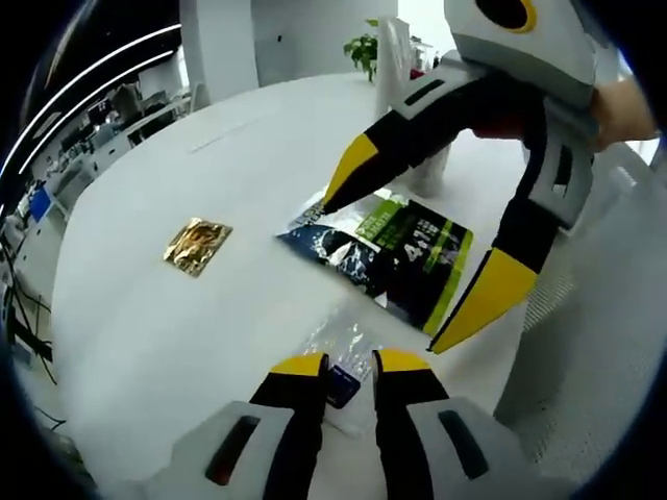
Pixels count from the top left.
[request] Say the depth of the dark green-and-black pouch located at (402, 255). [centimetres]
[reply] 17.5
[request] Say the depth of the white table located at (157, 324). [centimetres]
[reply] 13.5
[request] Say the depth of the spot at pixel (229, 283). [centimetres]
[reply] 16.4
[request] Say the depth of the spot at pixel (268, 174). [centimetres]
[reply] 26.6
[request] Say the depth of the spot at pixel (517, 334). [centimetres]
[reply] 12.7
[request] Say the depth of the spot at pixel (343, 399). [centimetres]
[reply] 11.1
